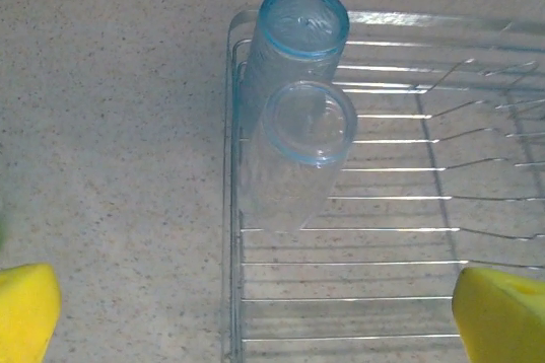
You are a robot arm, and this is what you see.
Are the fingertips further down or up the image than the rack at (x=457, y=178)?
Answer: down
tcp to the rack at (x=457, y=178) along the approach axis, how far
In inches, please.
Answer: ~11.5 in
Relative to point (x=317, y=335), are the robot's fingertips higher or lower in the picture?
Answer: higher
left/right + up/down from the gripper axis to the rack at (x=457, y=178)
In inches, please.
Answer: right by 8.5 in, then down by 5.9 in
